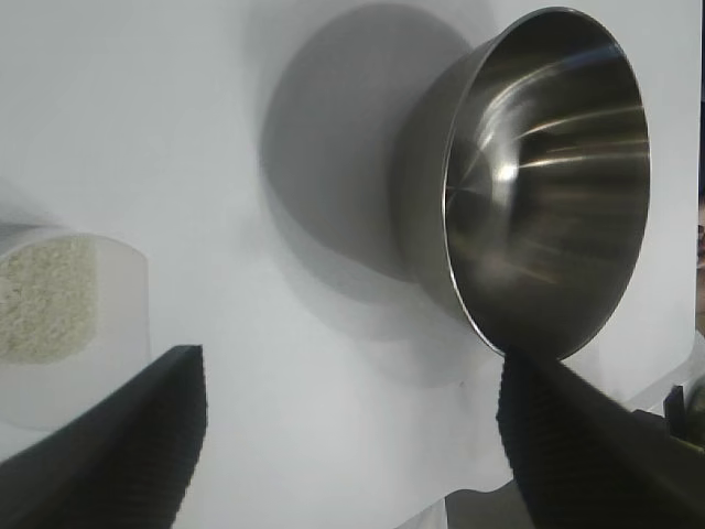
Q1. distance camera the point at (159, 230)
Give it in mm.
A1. 303

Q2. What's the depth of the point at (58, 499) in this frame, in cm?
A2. 6.7

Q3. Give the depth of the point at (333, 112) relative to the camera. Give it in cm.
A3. 36.5

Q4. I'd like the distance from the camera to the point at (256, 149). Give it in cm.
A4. 33.3

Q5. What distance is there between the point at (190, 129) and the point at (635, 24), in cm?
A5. 47.8

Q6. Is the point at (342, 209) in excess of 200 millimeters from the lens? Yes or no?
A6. Yes.

